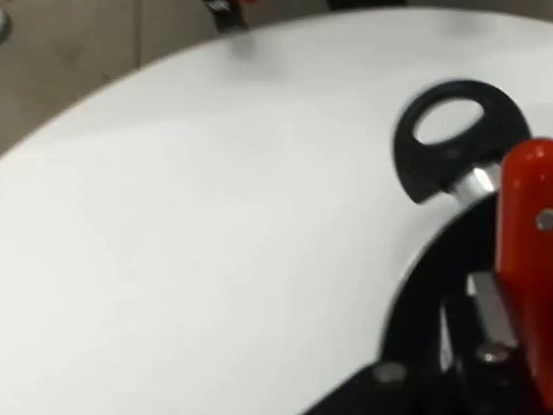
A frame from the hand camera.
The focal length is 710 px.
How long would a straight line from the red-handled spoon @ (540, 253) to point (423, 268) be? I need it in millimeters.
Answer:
244 mm
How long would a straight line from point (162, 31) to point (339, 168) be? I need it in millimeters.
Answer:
1114 mm
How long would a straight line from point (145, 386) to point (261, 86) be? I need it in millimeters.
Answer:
242 mm
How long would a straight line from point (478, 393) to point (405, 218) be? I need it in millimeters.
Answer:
404 mm
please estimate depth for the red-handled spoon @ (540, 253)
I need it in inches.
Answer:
5.8 in
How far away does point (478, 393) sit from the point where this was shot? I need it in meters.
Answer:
0.109 m
